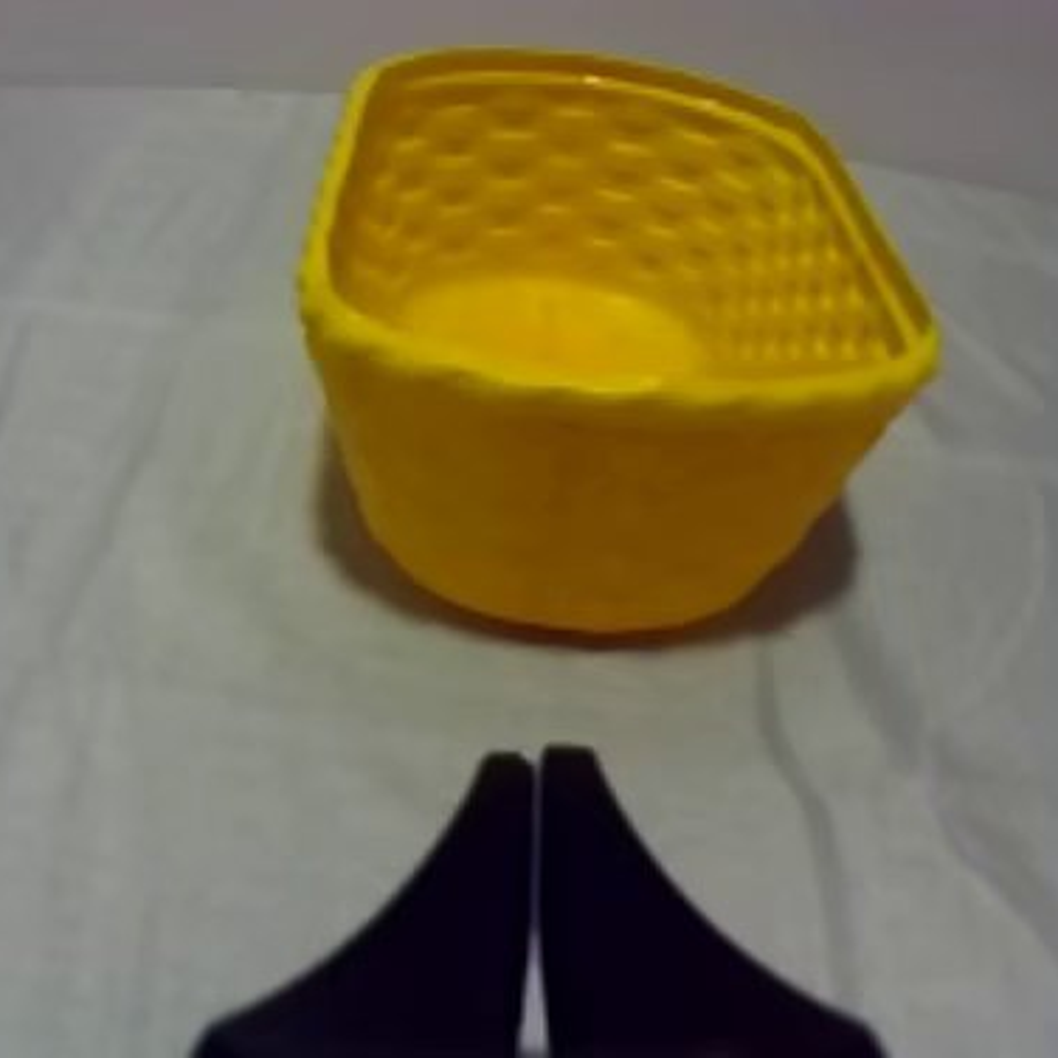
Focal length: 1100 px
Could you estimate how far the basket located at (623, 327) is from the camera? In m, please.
The z-distance from the camera to the basket located at (623, 327) is 0.460 m.
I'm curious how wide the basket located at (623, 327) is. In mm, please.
The basket located at (623, 327) is roughly 162 mm across.
